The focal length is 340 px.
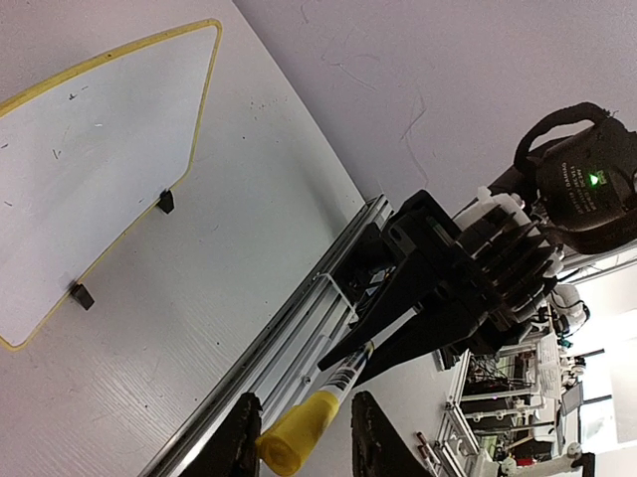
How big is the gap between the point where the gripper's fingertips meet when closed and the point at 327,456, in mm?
451

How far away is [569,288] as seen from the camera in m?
1.586

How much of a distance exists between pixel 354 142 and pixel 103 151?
59.8cm

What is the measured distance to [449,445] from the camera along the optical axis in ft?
2.168

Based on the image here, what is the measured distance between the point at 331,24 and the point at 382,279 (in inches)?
21.65

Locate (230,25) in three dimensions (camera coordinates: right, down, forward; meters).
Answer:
(-0.170, -0.445, 0.621)

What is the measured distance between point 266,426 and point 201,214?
29.4 centimetres

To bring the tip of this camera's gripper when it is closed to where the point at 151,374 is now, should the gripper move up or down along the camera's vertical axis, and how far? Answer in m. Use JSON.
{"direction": "down", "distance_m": 0.103}

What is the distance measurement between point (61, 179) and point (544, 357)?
6.357ft

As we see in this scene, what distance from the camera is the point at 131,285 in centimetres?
33.9

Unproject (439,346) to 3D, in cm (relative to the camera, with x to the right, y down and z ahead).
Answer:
(6.7, 5.9, 16.0)

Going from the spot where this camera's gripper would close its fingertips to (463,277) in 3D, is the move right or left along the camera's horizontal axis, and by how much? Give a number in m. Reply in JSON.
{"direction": "right", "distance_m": 0.080}

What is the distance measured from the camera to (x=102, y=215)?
0.890ft

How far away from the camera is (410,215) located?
0.602 feet

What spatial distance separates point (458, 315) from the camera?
0.522 ft

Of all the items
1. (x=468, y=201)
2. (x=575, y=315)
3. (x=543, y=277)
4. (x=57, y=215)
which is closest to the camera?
(x=543, y=277)

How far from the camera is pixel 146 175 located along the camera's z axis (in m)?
0.318

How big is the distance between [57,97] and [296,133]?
539 mm

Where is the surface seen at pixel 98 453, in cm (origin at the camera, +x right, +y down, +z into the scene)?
(-21.3, 22.2, 24.4)

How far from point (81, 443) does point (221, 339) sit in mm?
215

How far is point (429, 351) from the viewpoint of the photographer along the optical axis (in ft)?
0.532

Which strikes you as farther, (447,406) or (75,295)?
(447,406)

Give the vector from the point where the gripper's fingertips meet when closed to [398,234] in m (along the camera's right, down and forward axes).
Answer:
(0.049, -0.051, 0.092)

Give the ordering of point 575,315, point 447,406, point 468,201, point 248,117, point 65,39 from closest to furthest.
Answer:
point 65,39
point 248,117
point 468,201
point 447,406
point 575,315

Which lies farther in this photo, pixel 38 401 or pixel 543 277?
pixel 38 401

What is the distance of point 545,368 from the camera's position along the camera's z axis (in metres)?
1.316

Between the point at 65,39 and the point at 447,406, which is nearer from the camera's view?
the point at 65,39
